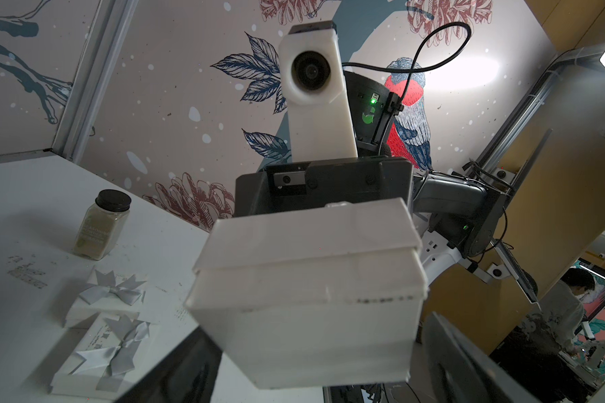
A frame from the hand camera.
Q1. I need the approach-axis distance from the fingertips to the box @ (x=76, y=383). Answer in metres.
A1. 0.069 metres

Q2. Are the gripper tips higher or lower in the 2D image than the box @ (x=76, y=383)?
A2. higher

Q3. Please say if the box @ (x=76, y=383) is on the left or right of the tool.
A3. left

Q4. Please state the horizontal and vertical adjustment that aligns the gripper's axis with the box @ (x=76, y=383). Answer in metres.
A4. left by 0.260 metres and down by 0.188 metres

